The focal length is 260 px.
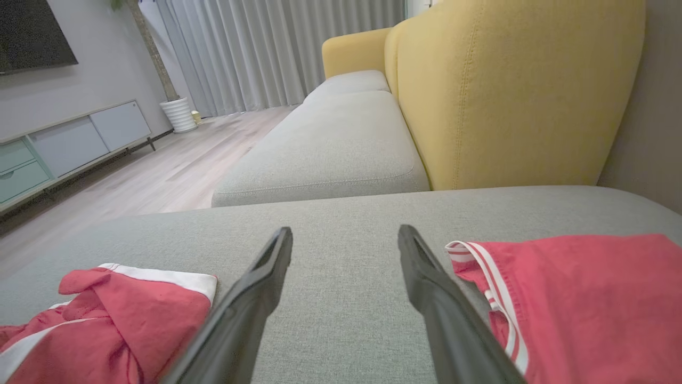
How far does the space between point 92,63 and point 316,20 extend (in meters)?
2.408

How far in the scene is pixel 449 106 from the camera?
491mm

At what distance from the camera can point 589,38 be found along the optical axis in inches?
14.74

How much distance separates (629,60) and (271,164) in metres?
0.729

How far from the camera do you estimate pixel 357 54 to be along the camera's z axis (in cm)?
253.3

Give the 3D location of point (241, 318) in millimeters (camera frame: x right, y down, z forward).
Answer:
(-26, 28, 68)

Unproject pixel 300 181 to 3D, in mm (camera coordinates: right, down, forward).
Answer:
(-99, -78, 634)

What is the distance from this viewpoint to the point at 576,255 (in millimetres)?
227

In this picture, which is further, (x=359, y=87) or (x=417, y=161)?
(x=359, y=87)

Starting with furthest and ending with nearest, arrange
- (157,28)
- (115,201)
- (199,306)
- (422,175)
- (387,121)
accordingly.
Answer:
(157,28) → (115,201) → (387,121) → (422,175) → (199,306)

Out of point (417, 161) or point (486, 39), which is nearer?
point (486, 39)

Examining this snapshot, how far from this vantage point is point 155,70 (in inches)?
121.92

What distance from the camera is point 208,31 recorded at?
332.6 centimetres

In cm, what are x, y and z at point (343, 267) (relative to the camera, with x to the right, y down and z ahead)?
(0.3, 6.2, 29.9)

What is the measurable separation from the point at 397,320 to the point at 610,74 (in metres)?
0.522

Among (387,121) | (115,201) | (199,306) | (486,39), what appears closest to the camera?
(199,306)

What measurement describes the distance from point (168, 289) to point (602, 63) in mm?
671

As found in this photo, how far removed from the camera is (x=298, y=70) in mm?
3497

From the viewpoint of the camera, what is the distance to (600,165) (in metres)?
0.484

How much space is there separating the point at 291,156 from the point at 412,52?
0.521m

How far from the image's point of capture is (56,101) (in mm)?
2076

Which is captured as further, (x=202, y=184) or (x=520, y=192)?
(x=202, y=184)

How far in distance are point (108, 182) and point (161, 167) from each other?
414 mm
